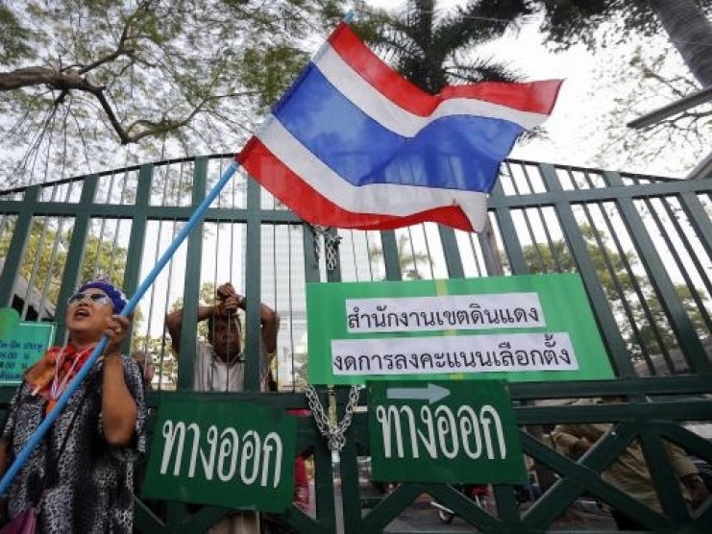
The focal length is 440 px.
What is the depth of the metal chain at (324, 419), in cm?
232.4
